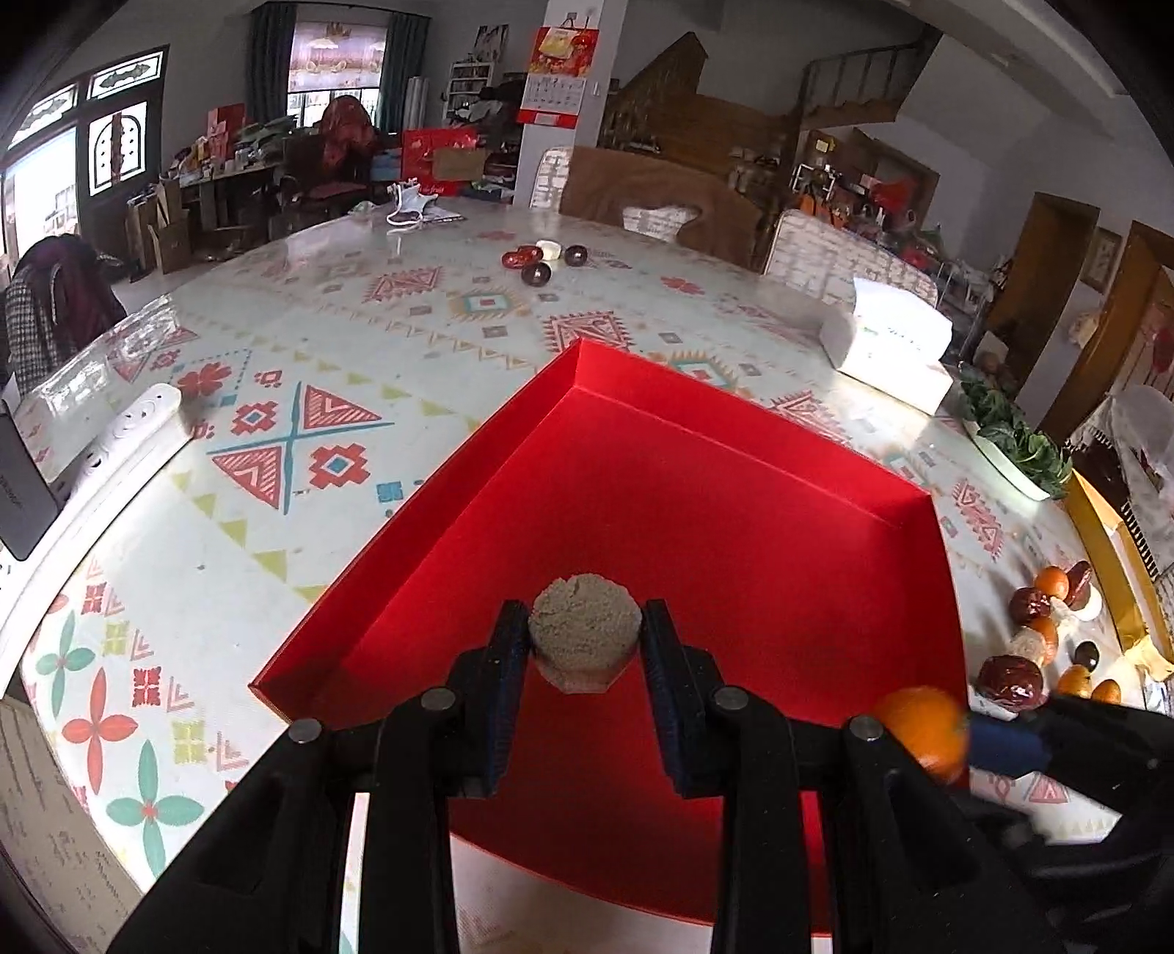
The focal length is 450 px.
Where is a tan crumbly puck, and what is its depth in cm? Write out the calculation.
Pixel: (584, 635)
Endpoints: (530, 633), (638, 633)
Size in pixels = 638 − 530 = 108 px
Real size ≈ 2.6 cm
Distance = focal length × real size ÷ size in pixels = 450 × 2.6 ÷ 108 = 10.8 cm
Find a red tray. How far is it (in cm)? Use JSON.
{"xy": [734, 514], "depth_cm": 21.7}
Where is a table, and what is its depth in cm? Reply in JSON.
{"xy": [331, 368], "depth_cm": 25.2}
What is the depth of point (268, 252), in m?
0.42
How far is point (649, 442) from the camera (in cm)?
24.4
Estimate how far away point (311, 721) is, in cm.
6.5
